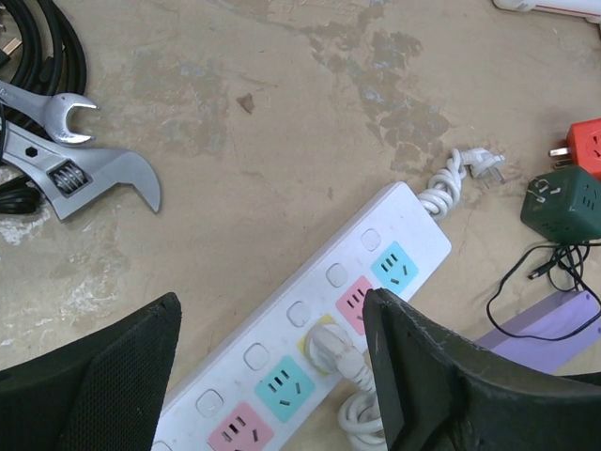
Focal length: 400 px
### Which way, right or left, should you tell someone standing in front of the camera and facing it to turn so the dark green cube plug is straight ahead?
left

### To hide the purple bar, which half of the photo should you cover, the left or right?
right

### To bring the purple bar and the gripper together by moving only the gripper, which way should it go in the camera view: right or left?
right

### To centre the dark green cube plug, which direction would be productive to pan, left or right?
right

